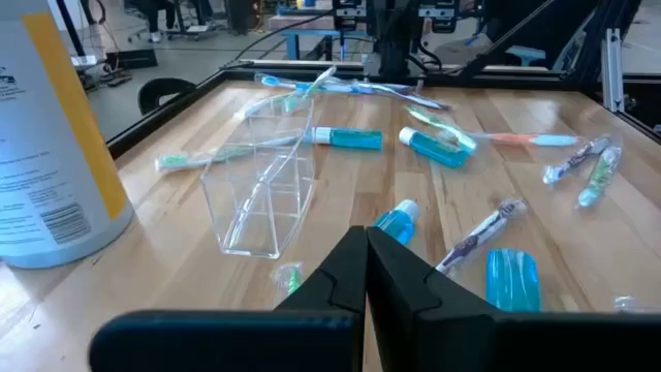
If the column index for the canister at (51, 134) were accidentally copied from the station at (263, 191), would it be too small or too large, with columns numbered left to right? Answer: too large
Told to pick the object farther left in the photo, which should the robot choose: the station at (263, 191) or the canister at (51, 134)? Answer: the canister
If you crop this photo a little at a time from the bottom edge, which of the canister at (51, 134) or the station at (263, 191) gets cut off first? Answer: the station
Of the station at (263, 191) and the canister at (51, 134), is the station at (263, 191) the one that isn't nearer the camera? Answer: yes
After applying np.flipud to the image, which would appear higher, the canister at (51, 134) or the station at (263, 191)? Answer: the station
